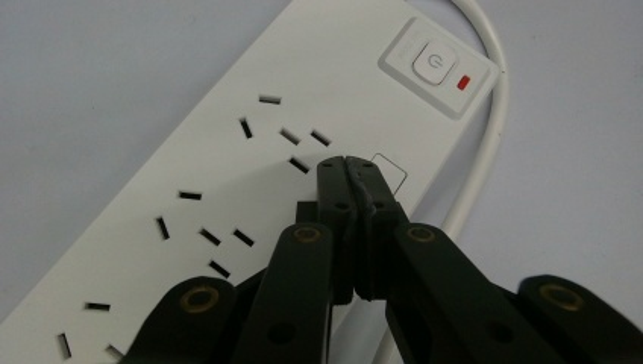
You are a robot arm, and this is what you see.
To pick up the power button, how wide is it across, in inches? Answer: 0.5 in
